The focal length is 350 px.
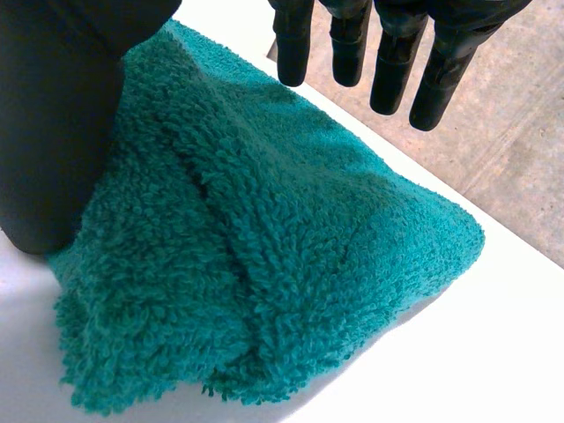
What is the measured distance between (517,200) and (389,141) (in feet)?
0.816

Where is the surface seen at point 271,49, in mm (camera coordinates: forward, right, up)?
(839, -17, 385)

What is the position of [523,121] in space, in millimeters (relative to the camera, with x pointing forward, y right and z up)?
(559, 397, 142)

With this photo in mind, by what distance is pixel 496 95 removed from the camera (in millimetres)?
581

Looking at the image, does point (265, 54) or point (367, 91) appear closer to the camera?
point (367, 91)

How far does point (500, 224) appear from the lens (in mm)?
579

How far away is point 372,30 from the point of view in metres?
0.710

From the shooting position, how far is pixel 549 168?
1.769 ft

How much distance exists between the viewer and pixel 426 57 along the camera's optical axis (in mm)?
648

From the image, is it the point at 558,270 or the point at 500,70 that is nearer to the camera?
the point at 558,270

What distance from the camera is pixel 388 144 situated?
2.223 feet

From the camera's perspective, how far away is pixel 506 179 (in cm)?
57.6

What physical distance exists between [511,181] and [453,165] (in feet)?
0.314

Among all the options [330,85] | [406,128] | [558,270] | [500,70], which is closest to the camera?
[558,270]

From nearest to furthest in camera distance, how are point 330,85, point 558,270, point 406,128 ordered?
1. point 558,270
2. point 406,128
3. point 330,85

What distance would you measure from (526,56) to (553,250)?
31.2cm

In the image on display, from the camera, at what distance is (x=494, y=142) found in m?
0.584

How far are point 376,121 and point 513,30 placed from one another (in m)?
0.262

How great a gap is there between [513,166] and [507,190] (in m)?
0.040

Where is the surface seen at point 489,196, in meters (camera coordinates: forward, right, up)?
(0.592, 0.362, 0.020)

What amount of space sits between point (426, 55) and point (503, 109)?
17.2 cm

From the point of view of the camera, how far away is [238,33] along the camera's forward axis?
0.777m
